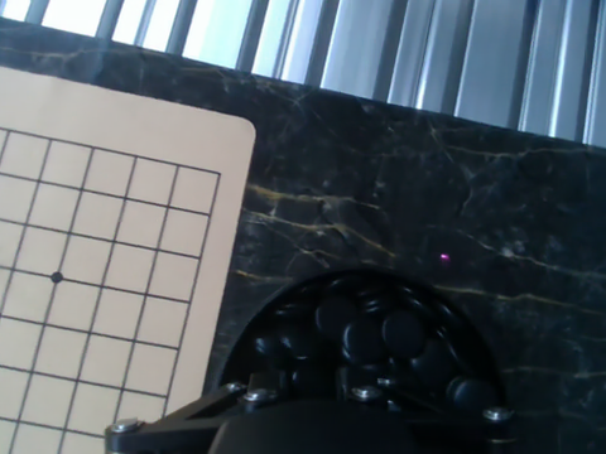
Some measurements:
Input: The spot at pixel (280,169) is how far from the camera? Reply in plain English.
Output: 12.5 inches from the camera.
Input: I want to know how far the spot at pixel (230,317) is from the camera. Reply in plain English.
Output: About 11.9 inches from the camera.
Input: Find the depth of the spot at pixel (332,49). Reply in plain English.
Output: 13.1 inches from the camera.
